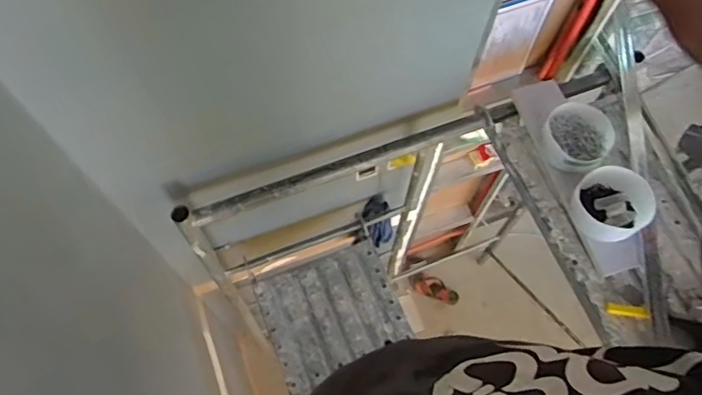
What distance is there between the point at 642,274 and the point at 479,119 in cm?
51.3

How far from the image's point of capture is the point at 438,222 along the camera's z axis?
2.555 metres

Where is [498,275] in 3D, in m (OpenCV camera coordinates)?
(0.720, 0.384, 2.782)

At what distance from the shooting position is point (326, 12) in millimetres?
1419

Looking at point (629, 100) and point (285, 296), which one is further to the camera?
point (285, 296)

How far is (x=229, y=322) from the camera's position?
95.34 inches

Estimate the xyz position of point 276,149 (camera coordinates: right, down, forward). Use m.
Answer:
(-0.207, -0.134, 1.584)

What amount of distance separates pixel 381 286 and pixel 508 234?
1.328 metres

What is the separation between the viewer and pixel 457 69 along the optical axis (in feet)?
4.695

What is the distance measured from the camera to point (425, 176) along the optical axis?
1764 millimetres

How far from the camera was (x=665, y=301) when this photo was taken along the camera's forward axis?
1191 millimetres

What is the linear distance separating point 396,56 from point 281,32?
297 mm

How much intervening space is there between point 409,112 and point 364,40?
0.760 ft

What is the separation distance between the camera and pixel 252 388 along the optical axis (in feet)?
8.909

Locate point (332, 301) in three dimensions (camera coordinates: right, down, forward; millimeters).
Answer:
(-54, 302, 1654)

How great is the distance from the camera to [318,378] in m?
1.563

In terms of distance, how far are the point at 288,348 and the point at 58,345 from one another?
82.8cm

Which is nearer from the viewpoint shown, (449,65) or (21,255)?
(21,255)

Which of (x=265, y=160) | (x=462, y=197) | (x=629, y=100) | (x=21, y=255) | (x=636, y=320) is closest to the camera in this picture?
(x=21, y=255)

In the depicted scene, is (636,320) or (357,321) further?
(357,321)

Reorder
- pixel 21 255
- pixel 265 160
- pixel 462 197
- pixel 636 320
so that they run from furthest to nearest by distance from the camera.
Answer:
pixel 462 197, pixel 265 160, pixel 636 320, pixel 21 255

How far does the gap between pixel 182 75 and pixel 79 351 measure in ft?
2.546

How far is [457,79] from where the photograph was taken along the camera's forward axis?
4.733 feet
